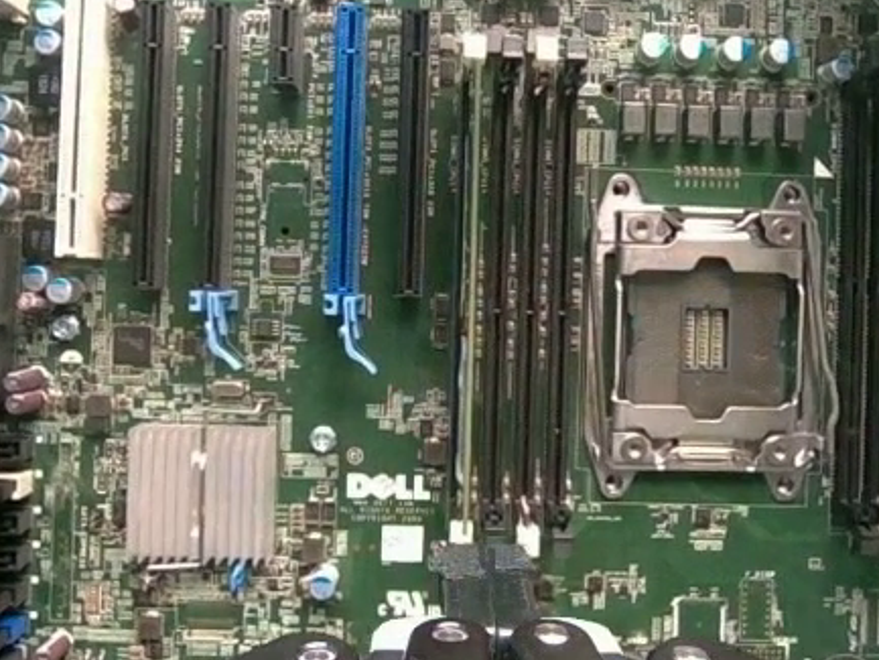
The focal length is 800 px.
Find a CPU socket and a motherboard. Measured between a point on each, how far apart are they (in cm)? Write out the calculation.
CPU socket: at (697, 301), depth ≈ 25.6 cm
Motherboard: at (431, 210), depth ≈ 25.8 cm
Gap across the image ≈ 9.0 cm
Depth gap = 25.8 − 25.6 = 0.2 cm
Straight-line distance = √(gap across the image² + depth gap²) = √(9.0² + 0.2²) = 9.0 cm
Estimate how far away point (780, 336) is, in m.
0.258
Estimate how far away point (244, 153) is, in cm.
25.7
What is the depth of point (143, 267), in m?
0.246
